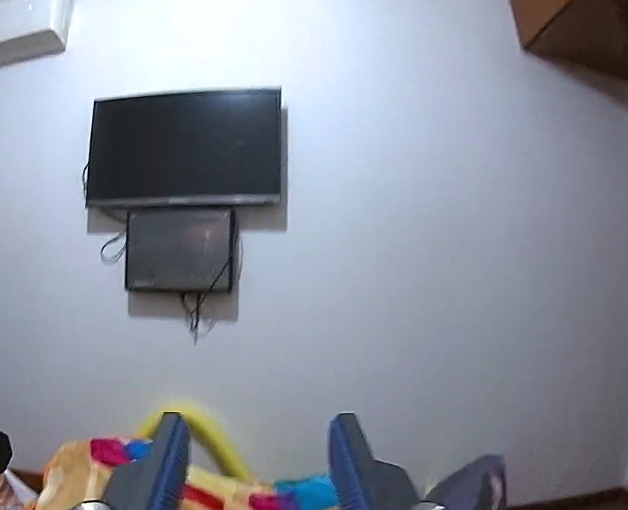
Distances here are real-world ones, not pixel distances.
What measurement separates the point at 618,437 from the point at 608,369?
35.8 cm

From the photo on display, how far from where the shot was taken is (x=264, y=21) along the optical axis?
171.1cm

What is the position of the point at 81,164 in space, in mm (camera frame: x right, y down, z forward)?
(-898, -381, 1621)

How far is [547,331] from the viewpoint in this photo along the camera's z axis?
168.2 centimetres

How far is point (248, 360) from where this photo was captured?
160.0 centimetres

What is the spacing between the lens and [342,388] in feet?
5.287

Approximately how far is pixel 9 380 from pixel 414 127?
191.9 cm

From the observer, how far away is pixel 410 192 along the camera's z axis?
1.682 metres

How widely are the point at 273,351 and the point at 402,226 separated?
2.154 feet

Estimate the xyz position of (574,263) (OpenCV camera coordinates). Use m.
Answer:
(1.103, 0.003, 1.712)

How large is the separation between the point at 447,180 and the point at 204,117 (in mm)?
929

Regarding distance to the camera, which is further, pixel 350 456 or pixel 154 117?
pixel 154 117

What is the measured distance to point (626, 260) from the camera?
1.737 metres

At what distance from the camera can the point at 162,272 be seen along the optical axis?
1534 mm

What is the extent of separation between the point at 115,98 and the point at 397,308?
1.321 metres

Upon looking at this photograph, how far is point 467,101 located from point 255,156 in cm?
89.5

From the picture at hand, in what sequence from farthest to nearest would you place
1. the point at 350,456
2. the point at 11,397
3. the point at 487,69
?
the point at 487,69, the point at 11,397, the point at 350,456

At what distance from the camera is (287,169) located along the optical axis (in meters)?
1.662

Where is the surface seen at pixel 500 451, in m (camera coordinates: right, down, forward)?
(0.784, 0.763, 1.634)

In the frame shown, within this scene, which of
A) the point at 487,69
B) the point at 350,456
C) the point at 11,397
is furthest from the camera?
the point at 487,69

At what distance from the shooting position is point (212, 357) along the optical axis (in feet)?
5.229

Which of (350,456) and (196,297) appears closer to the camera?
(350,456)
